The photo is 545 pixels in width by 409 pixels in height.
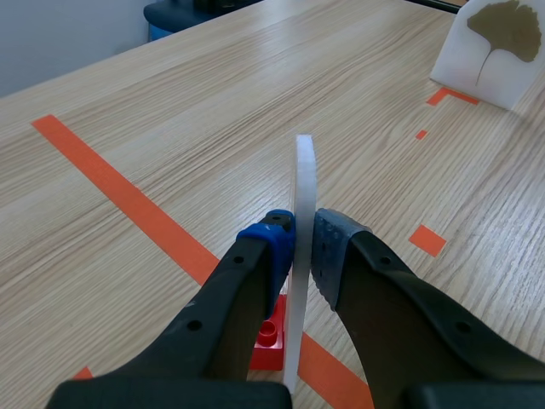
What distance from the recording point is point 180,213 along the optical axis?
0.234 meters

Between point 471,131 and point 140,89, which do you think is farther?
point 140,89

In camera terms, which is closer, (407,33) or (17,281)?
(17,281)

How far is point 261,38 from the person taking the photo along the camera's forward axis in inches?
16.60

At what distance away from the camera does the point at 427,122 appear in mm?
314

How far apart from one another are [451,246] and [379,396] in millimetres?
160

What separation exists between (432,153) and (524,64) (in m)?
0.128

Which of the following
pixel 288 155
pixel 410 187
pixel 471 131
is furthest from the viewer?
pixel 471 131

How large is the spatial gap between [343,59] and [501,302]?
0.309m

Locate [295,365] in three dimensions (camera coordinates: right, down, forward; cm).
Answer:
(1.0, 7.2, 15.7)

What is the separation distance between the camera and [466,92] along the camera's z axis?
0.347 meters

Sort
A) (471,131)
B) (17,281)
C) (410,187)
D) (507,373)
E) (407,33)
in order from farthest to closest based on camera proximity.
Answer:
(407,33) > (471,131) > (410,187) > (17,281) > (507,373)

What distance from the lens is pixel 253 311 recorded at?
0.099m

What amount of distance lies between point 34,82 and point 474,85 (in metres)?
1.052

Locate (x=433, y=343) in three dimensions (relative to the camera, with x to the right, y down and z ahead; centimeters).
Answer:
(3.3, 2.8, 6.9)

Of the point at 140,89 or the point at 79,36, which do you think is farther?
the point at 79,36

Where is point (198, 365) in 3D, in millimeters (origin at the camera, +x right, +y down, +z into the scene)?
(-14, 29, 62)

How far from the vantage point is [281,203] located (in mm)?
243

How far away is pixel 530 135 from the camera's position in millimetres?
304

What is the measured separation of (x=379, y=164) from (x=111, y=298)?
0.216 m

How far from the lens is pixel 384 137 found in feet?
0.974

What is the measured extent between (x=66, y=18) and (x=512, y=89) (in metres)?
1.201

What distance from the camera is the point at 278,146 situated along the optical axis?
0.284 metres
